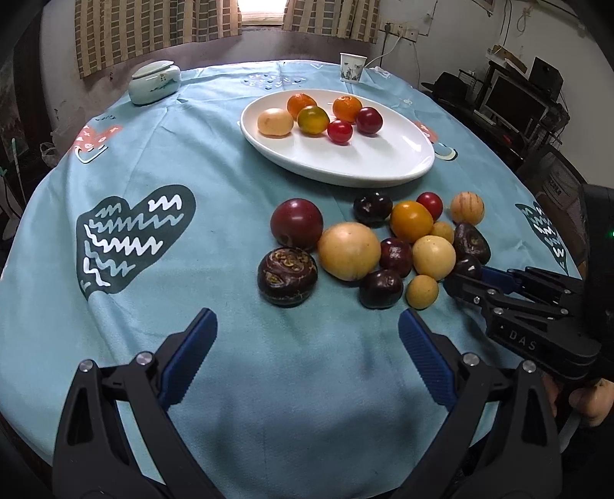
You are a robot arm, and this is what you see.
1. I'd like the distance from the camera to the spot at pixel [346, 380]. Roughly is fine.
13 centimetres
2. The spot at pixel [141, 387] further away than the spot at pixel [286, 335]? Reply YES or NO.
NO
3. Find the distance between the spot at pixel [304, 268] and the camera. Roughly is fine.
15 centimetres
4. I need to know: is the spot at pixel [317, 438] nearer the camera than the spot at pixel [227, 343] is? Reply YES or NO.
YES
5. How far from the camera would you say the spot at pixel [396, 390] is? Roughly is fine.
12 centimetres
